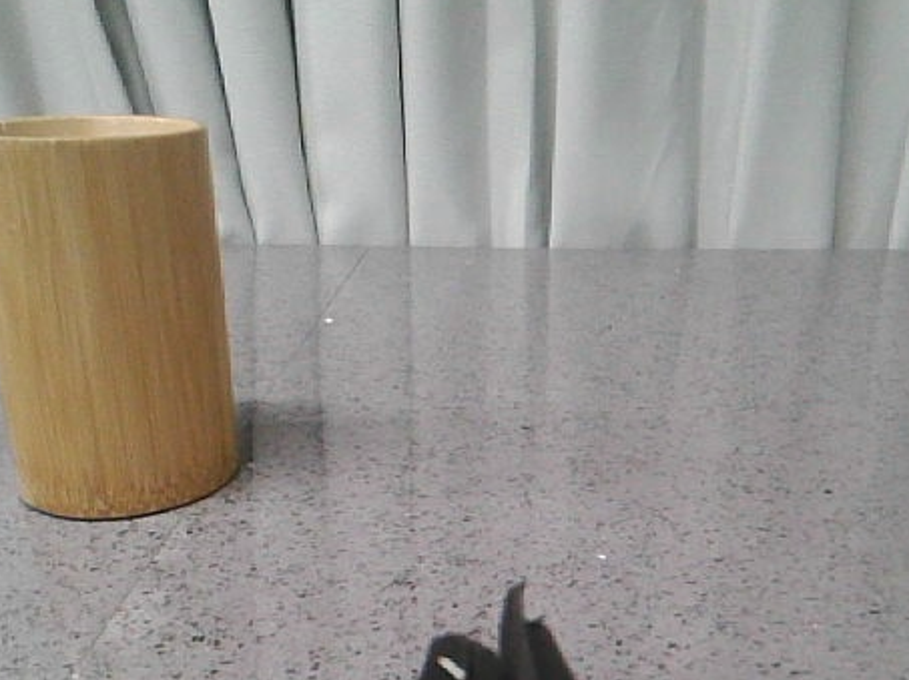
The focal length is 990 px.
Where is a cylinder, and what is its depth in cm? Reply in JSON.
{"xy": [103, 309], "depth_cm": 32.4}
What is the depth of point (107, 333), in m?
0.327
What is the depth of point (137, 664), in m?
0.274
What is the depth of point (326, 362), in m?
0.515
